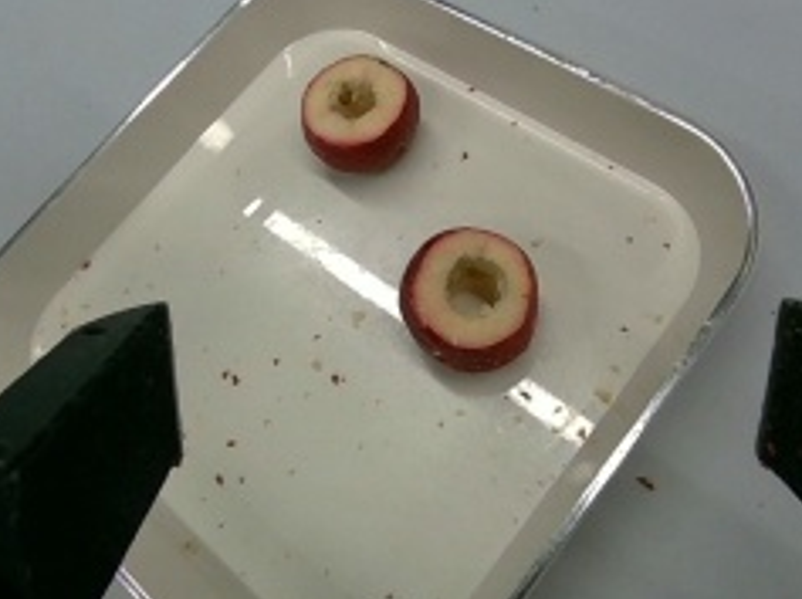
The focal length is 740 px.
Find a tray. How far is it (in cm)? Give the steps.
Position in the image: (380, 492)
Endpoints: (139, 596), (530, 48)
Size in pixels = √((530 - 139)² + (596 - 48)²) = 673 px
Actual size ≈ 15.1 cm
Depth = focal length × actual size / size in pixels = 740 × 15.1 / 673 = 16.6 cm
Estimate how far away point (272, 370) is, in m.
0.177
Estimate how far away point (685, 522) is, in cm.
14.8
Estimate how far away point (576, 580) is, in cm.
14.8
